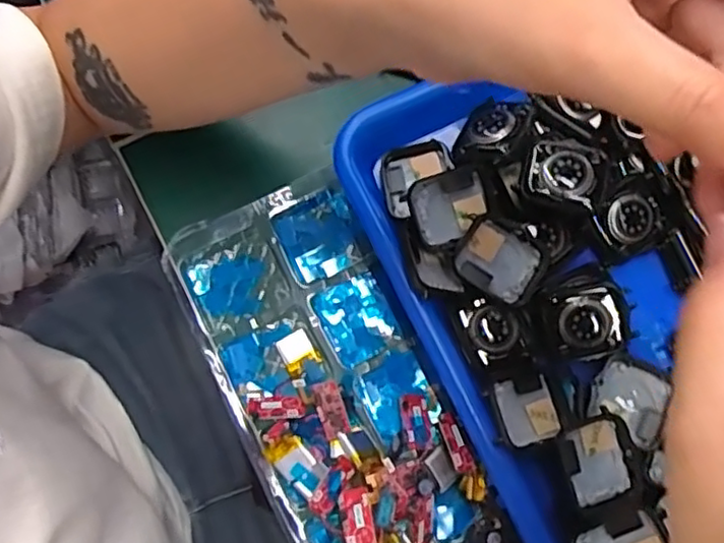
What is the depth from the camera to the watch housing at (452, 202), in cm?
32.2
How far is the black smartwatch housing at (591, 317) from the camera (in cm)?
32.4
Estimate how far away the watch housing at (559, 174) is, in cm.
32.3
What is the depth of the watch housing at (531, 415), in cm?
31.1
